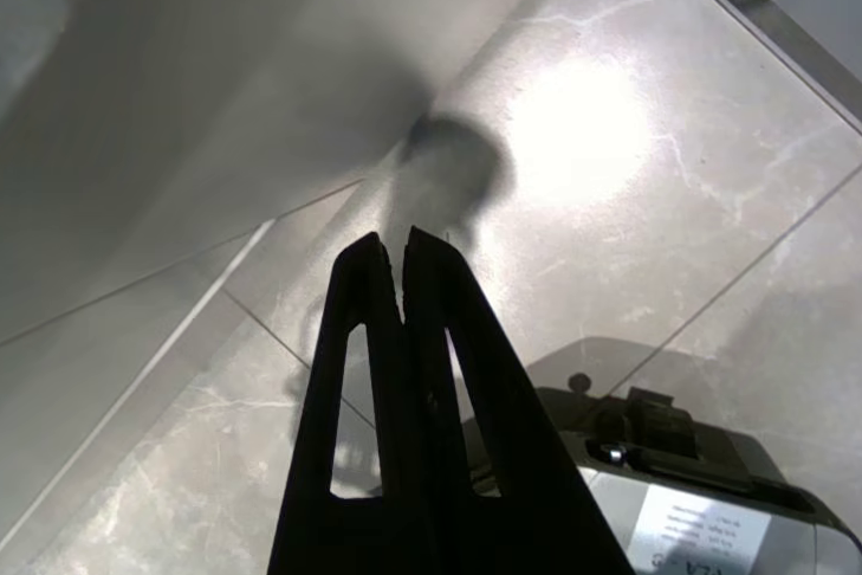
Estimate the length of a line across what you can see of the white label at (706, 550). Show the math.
Physical size ~ 10.4 cm
Edges: (634, 530), (753, 563)
Size in pixels = sqrt((753 - 634)**2 + (563 - 530)**2) = 123 px
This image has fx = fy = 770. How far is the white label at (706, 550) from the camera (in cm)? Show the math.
Distance from the camera = focal length * physical size / size in pixels = 770 * 10.4 / 123 = 65.1 cm
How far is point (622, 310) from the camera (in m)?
0.870
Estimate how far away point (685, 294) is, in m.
0.852
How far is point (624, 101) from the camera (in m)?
0.817
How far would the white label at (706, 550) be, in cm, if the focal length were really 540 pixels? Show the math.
Distance from the camera = focal length * physical size / size in pixels = 540 * 10.4 / 123 = 45.7 cm
